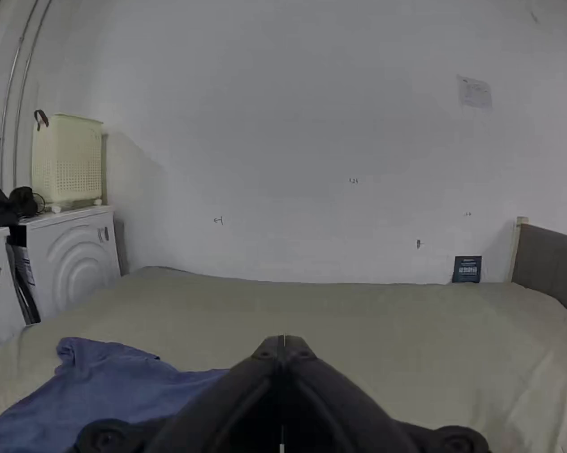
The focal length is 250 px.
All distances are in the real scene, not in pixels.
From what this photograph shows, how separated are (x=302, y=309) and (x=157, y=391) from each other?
0.56 metres

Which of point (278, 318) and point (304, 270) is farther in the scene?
point (304, 270)

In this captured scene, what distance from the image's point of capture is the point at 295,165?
114.0 cm

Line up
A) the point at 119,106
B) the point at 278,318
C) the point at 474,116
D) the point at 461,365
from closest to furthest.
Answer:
the point at 461,365
the point at 278,318
the point at 474,116
the point at 119,106

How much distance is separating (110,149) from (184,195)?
62.4 centimetres

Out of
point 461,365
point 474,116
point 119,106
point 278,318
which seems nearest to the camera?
point 461,365

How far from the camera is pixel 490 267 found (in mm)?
1063

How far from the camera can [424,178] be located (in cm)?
106.3

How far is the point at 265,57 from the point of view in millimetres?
1075

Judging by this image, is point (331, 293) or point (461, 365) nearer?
point (461, 365)

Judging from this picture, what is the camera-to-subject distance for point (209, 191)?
1221 mm

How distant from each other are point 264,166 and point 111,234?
0.90 meters

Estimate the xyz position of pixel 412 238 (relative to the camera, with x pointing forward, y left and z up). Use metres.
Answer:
(1.113, -0.615, -0.054)

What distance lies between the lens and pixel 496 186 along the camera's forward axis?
1.00 meters

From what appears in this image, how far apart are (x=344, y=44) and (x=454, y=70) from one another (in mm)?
579

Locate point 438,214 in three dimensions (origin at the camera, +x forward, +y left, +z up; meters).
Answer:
(1.078, -0.742, 0.061)

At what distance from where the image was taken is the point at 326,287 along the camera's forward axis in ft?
3.55

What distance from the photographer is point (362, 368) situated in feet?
1.77

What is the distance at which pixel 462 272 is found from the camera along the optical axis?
43.02 inches

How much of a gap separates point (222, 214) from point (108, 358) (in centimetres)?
84.9

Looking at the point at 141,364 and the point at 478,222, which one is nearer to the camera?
the point at 141,364

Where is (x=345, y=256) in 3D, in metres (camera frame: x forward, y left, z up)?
(1.168, -0.293, -0.140)

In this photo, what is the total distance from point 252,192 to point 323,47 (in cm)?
80.0
